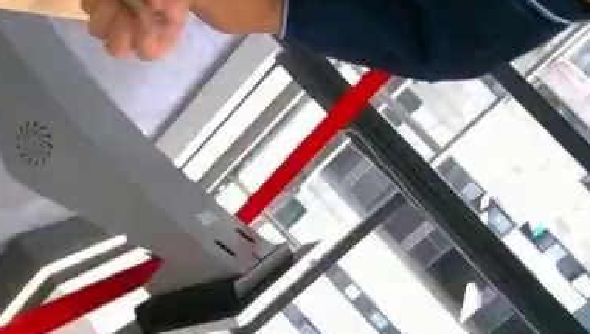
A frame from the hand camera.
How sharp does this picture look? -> It looks soft and somewhat blurry, with bright areas washed out.
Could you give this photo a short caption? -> Tilted view of grey equipment and red strips
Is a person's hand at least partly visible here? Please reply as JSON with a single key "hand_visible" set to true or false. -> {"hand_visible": true}
How far does the camera sit from the point seen at column 86, row 171? [m] Return JSON. -> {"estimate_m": 1.20}
